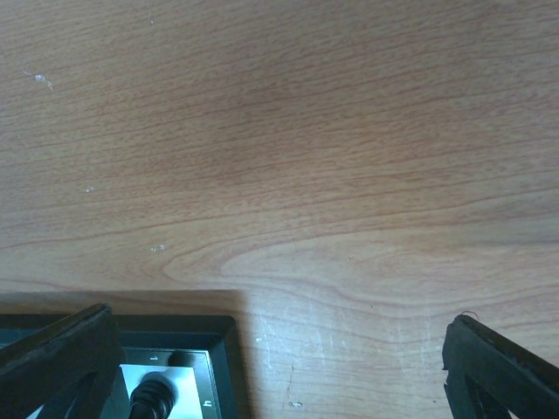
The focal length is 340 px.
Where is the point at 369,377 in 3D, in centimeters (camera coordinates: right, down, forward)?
(3.6, 6.8, 13.7)

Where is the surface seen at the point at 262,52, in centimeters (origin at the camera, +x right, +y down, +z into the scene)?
(-0.6, -5.3, 11.7)

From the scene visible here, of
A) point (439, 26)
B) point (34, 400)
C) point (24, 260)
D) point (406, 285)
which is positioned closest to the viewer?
point (34, 400)

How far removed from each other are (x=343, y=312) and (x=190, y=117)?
94 mm

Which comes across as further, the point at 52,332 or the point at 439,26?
the point at 439,26

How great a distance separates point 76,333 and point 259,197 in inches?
2.82

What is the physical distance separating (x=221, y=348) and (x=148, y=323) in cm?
3.6

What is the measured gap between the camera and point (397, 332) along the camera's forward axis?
5.10 inches

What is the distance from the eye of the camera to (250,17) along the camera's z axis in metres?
0.115

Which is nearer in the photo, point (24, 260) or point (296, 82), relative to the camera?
point (296, 82)

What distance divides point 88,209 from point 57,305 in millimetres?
54

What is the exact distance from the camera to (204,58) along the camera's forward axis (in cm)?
12.1

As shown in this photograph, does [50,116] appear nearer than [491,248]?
No

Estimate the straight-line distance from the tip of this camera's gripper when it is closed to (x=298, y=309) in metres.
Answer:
0.042

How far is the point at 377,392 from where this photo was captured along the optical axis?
137 millimetres

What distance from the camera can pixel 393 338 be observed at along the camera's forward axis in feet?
0.429

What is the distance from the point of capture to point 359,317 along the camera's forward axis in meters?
0.132

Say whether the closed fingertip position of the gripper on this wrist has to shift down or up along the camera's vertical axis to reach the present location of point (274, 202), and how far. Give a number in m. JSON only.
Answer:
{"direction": "up", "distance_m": 0.036}

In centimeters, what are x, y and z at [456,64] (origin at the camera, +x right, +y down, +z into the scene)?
(5.5, -4.5, 10.6)

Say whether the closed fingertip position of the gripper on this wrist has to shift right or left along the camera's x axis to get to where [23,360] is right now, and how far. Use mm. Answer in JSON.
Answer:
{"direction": "left", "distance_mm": 53}

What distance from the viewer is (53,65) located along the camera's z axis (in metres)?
0.134

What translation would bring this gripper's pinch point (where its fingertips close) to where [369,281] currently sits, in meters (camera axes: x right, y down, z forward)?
(0.032, -0.007, 0.032)

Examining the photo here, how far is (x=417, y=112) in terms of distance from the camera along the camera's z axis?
0.111m

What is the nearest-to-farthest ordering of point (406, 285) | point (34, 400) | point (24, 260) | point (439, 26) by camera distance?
point (34, 400) → point (439, 26) → point (406, 285) → point (24, 260)

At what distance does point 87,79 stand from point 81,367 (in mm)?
105

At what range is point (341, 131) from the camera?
0.117m

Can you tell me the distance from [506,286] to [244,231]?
9.5cm
